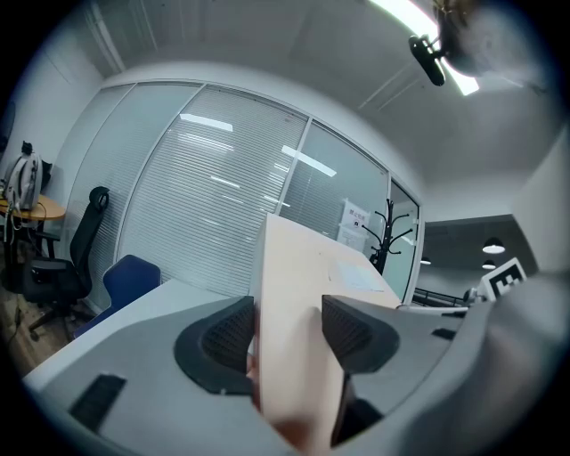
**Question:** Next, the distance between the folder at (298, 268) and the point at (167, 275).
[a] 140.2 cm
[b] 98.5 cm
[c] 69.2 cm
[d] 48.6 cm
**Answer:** [b] 98.5 cm

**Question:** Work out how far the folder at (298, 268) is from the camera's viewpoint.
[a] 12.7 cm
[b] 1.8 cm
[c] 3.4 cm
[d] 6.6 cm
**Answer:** [a] 12.7 cm

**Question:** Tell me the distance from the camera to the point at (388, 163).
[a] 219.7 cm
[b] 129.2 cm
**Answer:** [b] 129.2 cm

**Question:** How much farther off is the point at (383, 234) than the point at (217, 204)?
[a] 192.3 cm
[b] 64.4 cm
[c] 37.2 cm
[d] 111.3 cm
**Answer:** [c] 37.2 cm

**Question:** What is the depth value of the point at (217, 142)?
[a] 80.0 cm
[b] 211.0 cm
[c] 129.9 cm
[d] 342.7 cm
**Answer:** [a] 80.0 cm

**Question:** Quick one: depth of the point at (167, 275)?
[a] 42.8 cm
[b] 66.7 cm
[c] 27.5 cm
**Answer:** [b] 66.7 cm

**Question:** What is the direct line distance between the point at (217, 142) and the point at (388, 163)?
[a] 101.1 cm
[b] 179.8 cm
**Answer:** [b] 179.8 cm

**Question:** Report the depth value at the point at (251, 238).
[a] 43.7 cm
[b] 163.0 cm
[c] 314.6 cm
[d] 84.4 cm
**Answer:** [d] 84.4 cm

